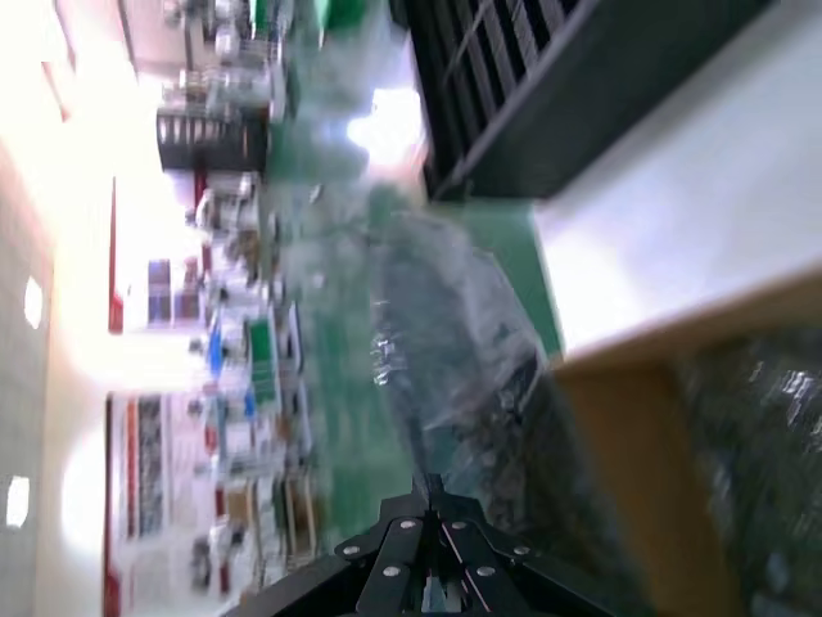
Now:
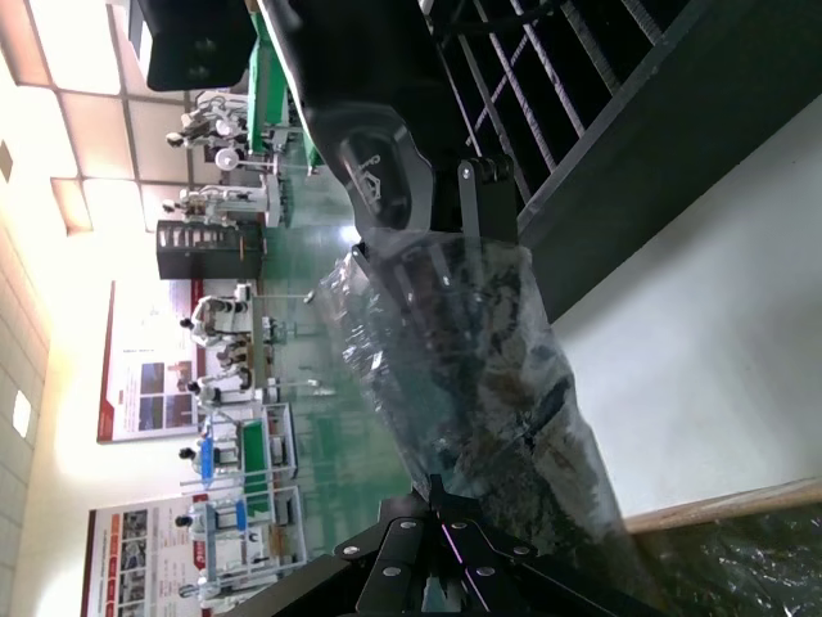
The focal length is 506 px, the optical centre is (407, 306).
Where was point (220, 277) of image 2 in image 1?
[224, 167]
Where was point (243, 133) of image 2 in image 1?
[245, 10]
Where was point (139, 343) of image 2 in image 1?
[144, 237]
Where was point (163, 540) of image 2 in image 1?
[177, 424]
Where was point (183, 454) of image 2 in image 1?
[192, 347]
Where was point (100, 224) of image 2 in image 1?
[95, 106]
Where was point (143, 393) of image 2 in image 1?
[150, 288]
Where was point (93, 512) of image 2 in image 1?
[109, 397]
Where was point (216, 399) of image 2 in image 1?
[222, 297]
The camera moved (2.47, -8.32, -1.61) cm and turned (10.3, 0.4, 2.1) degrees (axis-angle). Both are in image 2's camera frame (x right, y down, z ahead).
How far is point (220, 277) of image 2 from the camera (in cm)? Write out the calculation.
In image 1: (224, 167)
Lens distortion: small
With the camera's turn undone = (224, 167) rotated by (-10.3, -0.4, -2.1) degrees = (223, 268)
Shift in y = 268 − 277 = -9 px, too small to triangulate
Estimated depth ≈ 809.9 cm
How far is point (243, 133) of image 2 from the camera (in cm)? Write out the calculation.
In image 1: (245, 10)
Lens distortion: small
With the camera's turn undone = (245, 10) rotated by (-10.3, -0.4, -2.1) degrees = (246, 127)
Shift in y = 127 − 133 = -6 px, too small to triangulate
Estimated depth ≈ 599.4 cm
